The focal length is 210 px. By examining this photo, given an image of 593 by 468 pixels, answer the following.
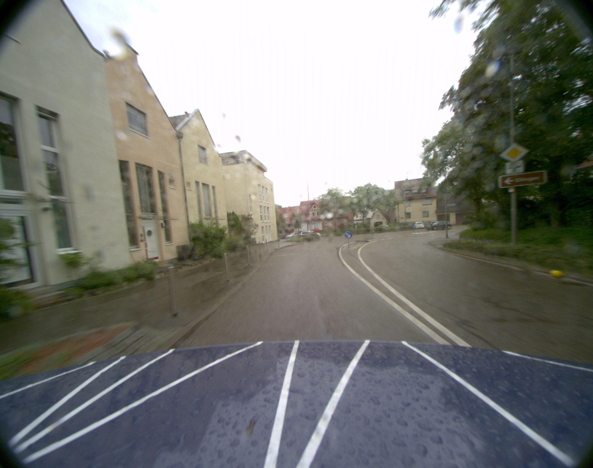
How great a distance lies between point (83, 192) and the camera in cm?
654

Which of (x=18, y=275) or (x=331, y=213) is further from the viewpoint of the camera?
(x=331, y=213)

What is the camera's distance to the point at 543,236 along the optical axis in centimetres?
976

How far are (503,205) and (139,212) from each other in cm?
2040

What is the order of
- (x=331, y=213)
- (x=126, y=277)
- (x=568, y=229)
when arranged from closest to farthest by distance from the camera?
1. (x=126, y=277)
2. (x=568, y=229)
3. (x=331, y=213)

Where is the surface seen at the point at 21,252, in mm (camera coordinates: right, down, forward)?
(-5866, 348, 4422)

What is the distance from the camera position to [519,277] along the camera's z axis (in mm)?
6241

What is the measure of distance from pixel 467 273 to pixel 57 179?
13070mm

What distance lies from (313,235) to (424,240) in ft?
42.5

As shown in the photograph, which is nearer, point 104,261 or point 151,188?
point 104,261

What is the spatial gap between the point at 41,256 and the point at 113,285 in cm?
172

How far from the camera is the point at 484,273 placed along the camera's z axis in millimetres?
6979

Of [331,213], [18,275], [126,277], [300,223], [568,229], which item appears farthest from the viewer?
[331,213]

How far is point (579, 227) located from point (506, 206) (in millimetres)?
3509

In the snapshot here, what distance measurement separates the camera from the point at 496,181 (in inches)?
392

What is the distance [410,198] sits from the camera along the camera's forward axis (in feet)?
163

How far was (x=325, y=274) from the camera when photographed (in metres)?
8.07

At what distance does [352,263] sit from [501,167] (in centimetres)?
839

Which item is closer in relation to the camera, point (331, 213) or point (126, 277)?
point (126, 277)

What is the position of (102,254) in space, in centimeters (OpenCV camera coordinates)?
(-653, 60, 695)

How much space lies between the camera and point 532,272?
6.51 m

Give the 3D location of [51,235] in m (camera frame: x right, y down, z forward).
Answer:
(-6.75, -0.03, 5.70)

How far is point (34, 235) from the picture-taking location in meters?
5.46
